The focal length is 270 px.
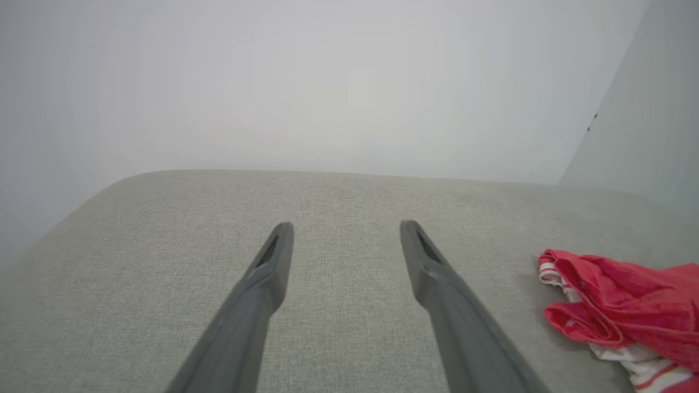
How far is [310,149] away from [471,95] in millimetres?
379

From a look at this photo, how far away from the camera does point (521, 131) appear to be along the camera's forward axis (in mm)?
661

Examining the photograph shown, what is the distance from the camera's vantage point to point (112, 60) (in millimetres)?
488

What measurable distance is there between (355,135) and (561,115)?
51.2cm

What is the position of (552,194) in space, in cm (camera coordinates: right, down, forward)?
(35.8, 1.5, 46.6)

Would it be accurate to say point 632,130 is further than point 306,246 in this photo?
Yes

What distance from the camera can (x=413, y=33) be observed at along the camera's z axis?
0.525 meters

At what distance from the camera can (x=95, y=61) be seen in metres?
0.485

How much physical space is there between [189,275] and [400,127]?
0.503m

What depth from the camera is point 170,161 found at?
58.9 centimetres

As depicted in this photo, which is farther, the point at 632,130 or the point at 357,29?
the point at 632,130

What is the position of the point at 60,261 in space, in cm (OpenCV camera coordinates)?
(-29.7, 7.9, 26.8)

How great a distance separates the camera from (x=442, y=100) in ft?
1.968

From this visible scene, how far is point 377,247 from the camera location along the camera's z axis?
0.985 feet

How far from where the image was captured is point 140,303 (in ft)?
0.746

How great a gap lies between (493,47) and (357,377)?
24.94 inches

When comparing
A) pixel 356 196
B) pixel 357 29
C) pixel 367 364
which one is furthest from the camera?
pixel 357 29
